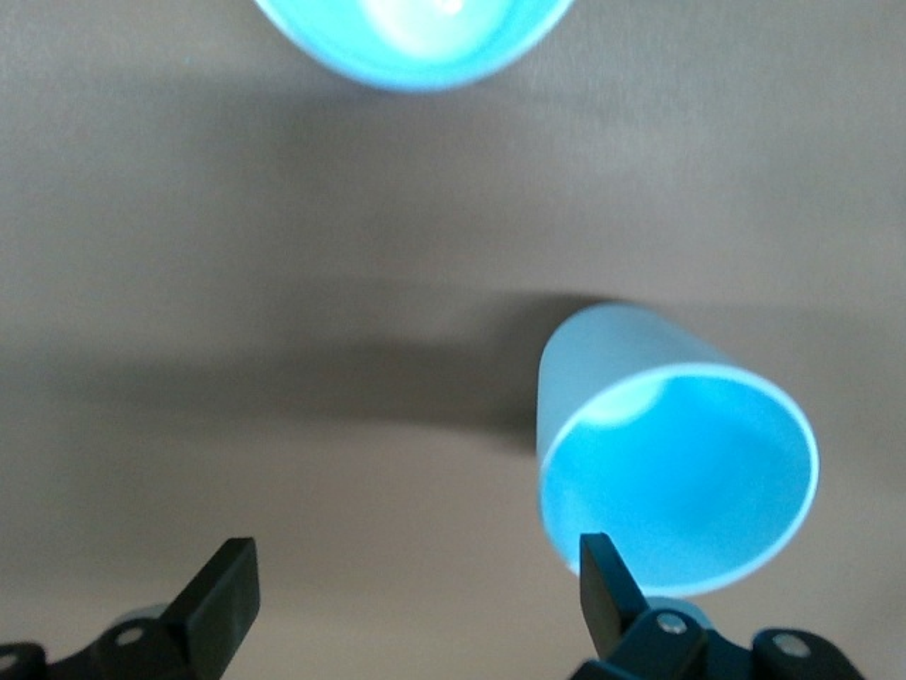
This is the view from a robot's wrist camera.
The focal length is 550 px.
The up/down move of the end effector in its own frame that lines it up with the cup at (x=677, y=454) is 1.2 centimeters up.
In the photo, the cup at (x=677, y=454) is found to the right of the gripper.
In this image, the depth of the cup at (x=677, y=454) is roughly 20.7 centimeters.
